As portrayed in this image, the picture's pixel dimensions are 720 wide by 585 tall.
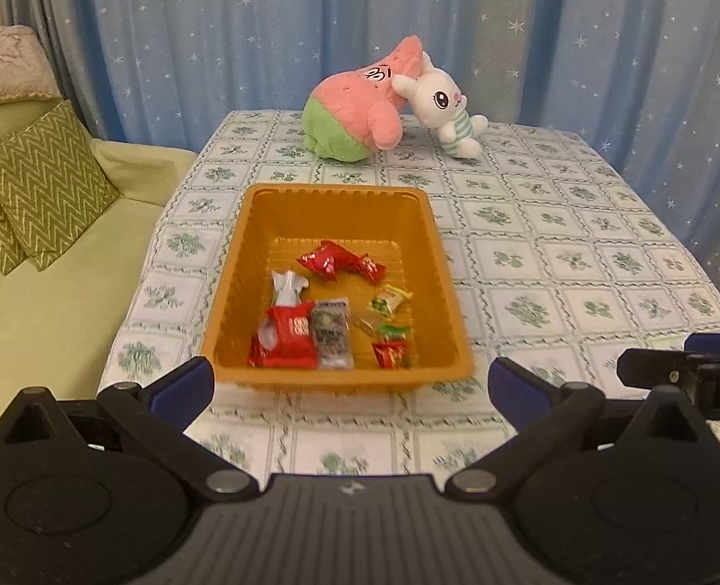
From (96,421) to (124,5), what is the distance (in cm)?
131.8

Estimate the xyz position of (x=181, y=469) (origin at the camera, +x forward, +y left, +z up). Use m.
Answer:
(0.064, 0.030, -0.031)

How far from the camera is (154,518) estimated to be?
0.164 feet

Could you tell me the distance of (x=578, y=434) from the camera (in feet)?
0.254

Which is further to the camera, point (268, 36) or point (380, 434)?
point (268, 36)

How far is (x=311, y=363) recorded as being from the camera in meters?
0.359

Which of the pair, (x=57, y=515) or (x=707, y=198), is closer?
(x=57, y=515)

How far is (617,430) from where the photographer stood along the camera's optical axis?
8.2 centimetres

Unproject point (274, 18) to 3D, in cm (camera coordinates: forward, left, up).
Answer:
(83.4, 20.5, 64.9)

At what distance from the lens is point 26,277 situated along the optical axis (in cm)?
86.7

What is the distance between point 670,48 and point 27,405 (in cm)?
115.6

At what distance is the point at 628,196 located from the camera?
25.49 inches

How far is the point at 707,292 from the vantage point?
0.480 meters

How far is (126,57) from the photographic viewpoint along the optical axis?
0.988 meters

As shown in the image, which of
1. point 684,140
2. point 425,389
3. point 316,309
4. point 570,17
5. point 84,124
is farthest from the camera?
point 84,124

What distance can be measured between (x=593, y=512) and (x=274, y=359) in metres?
0.326

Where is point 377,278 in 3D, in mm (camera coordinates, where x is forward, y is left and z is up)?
(468, -20, 15)

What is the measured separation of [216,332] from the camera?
32.8cm

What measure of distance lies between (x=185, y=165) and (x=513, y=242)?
0.873m

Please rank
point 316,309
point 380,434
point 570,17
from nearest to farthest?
1. point 380,434
2. point 316,309
3. point 570,17

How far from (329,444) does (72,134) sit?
1.181m

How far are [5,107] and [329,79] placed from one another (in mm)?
1008

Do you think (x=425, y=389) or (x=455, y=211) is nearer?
(x=425, y=389)
